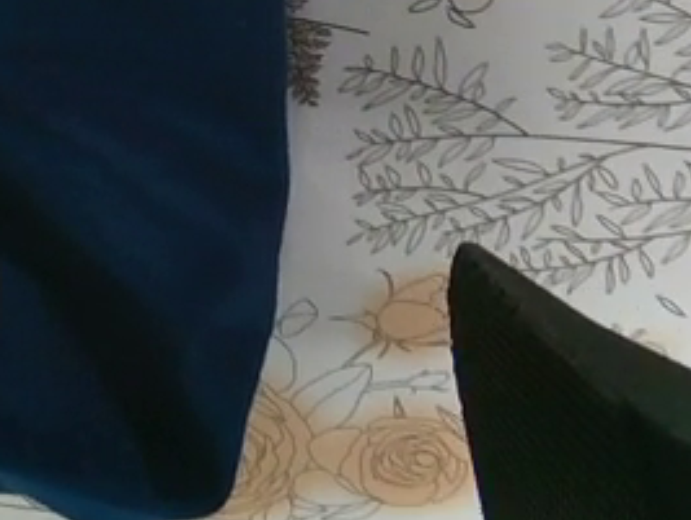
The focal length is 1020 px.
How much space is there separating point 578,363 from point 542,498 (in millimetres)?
17

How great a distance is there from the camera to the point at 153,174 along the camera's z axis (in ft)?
0.575

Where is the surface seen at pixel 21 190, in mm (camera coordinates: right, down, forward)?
(-57, -12, 175)

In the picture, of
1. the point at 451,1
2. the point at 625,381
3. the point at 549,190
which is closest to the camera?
the point at 625,381

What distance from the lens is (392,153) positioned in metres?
0.181

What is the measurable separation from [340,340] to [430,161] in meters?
0.043

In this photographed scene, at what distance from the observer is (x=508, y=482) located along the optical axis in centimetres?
12.3

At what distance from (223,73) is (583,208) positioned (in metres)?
0.070

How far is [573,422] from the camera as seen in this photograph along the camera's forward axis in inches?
3.94

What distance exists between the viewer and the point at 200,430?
18.7 cm

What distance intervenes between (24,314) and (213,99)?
5.1 cm

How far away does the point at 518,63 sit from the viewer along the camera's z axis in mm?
172

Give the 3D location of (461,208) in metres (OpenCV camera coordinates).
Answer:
(0.021, -0.010, 0.188)

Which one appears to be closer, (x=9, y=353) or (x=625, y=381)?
(x=625, y=381)

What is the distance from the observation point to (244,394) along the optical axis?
19.1cm

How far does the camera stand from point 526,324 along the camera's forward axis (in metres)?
0.114

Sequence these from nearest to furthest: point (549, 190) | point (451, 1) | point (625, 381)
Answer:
point (625, 381)
point (451, 1)
point (549, 190)

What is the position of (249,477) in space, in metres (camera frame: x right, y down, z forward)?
(-0.021, 0.047, 0.227)

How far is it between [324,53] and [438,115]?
2.3 cm

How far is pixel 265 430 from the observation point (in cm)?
21.9

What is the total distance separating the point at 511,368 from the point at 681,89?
79mm

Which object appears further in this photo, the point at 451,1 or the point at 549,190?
the point at 549,190
